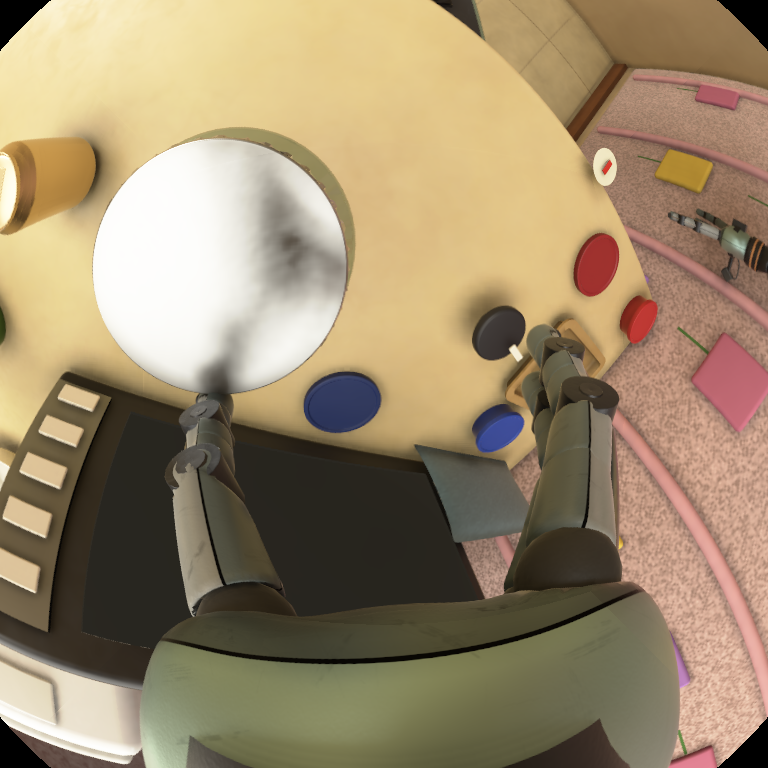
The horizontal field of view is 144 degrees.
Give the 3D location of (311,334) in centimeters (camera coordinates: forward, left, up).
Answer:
(11.6, 2.8, 1.9)

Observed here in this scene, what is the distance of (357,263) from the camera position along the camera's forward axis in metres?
0.282

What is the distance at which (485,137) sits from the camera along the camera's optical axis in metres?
0.219

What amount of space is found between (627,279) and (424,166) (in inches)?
16.14

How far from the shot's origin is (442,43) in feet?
0.481

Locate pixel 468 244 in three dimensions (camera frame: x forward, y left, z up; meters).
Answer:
(0.296, -0.090, 0.149)

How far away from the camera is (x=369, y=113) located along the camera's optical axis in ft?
0.619

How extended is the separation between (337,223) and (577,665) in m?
0.117

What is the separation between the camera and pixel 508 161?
23.9 centimetres

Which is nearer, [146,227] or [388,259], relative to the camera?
[146,227]

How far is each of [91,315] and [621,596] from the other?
40.7cm

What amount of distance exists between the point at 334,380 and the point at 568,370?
295 millimetres

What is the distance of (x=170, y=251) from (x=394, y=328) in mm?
277

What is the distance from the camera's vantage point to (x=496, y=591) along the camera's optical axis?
0.589 meters

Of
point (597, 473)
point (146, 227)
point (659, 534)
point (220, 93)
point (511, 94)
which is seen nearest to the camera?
point (597, 473)

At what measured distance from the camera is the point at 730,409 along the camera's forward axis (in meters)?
0.284

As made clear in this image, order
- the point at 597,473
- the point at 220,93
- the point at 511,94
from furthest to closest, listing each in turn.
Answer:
the point at 511,94 > the point at 220,93 > the point at 597,473

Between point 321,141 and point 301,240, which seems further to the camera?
point 321,141

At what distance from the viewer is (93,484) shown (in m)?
0.184

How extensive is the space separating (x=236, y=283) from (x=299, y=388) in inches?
10.79

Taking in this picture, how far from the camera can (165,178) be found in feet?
0.210

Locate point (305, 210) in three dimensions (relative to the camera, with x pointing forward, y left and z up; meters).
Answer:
(0.087, 0.026, 0.057)

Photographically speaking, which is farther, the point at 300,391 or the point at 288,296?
the point at 300,391
